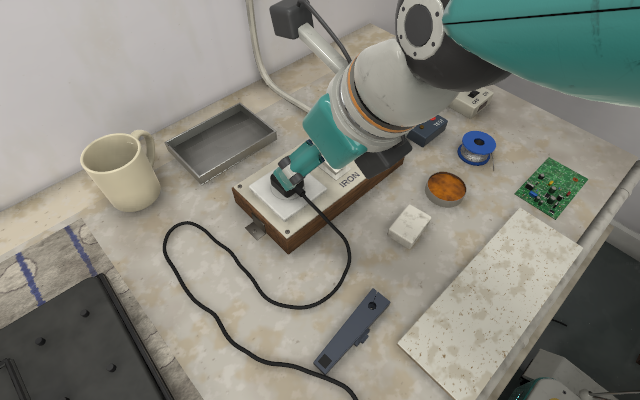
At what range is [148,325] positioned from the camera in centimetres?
46.5

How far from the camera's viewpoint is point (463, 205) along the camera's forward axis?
584 millimetres

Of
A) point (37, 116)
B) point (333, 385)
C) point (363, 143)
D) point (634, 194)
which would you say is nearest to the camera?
point (363, 143)

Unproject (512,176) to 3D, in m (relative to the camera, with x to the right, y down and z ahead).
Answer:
(0.325, -0.040, 0.622)

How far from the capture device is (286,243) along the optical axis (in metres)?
0.503

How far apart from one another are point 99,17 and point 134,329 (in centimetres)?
42.2

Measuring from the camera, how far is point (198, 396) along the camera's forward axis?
417 millimetres

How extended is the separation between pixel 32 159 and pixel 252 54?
0.416m

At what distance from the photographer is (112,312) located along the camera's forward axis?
0.444 metres

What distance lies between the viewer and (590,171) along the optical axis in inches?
24.82

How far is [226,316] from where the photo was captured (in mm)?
474

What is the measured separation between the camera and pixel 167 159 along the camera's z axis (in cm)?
64.0

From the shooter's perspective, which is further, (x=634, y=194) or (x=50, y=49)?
(x=634, y=194)

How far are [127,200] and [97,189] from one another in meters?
0.095

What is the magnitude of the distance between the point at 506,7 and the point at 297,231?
1.325 feet

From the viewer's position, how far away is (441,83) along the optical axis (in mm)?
189

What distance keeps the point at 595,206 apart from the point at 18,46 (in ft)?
2.798

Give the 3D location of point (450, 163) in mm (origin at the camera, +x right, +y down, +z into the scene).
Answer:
(226, -63, 639)

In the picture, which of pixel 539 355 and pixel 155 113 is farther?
pixel 539 355

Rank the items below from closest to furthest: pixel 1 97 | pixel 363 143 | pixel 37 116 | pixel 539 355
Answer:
pixel 363 143 → pixel 1 97 → pixel 37 116 → pixel 539 355

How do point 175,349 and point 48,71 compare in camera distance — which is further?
point 48,71

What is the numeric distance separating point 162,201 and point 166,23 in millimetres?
280

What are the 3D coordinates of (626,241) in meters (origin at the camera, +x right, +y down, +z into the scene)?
(1.142, 0.155, 1.373)
